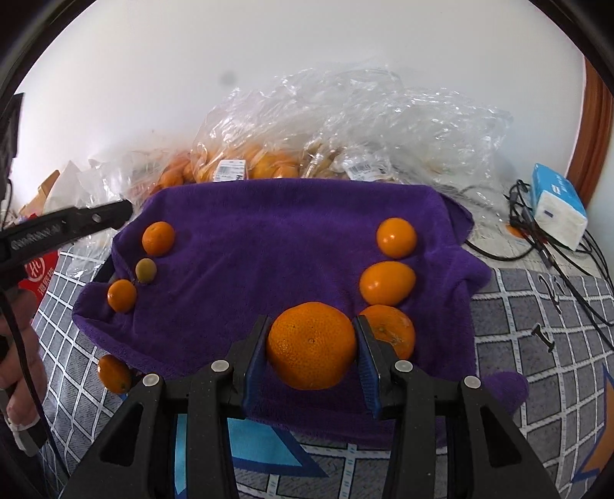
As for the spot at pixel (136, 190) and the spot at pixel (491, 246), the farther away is the spot at pixel (136, 190).
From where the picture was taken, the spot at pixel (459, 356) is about 108mm away.
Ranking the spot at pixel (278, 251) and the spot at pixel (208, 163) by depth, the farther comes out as the spot at pixel (208, 163).
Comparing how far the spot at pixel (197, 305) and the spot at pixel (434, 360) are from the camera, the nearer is the spot at pixel (434, 360).
